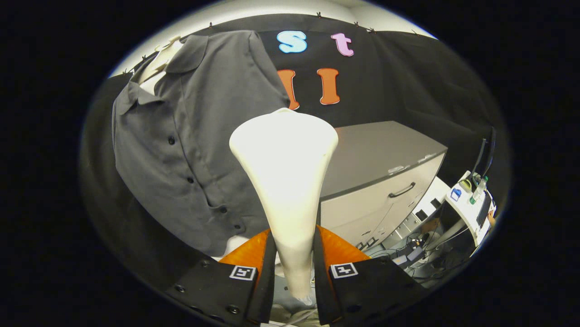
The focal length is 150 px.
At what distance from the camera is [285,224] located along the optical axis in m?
0.116

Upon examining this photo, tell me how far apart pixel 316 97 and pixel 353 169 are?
825mm

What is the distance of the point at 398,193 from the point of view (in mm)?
359

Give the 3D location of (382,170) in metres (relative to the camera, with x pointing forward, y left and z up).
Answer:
(0.315, -0.215, -0.004)

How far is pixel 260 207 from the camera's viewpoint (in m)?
0.351

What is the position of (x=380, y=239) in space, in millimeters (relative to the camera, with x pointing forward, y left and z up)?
(851, -641, -593)

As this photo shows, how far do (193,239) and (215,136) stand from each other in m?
0.382

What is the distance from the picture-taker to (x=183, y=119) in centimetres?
21.2

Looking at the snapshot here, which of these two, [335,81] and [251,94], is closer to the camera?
[251,94]

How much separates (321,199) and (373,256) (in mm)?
1296

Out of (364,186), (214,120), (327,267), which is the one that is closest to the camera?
(327,267)

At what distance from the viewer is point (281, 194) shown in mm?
116

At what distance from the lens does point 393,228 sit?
0.763 m

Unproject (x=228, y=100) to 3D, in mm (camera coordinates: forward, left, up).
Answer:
(235, 125, 151)

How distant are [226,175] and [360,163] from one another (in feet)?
1.069

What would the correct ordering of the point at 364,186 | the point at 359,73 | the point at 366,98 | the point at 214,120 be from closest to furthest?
the point at 214,120, the point at 364,186, the point at 359,73, the point at 366,98

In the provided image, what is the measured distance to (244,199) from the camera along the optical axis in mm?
332

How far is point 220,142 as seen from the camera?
264 mm

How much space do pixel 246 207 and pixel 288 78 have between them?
0.891 metres

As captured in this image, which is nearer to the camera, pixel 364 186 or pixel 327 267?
pixel 327 267

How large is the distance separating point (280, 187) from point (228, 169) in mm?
218

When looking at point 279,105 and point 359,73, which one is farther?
point 359,73

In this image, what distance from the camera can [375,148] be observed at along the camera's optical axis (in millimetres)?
404
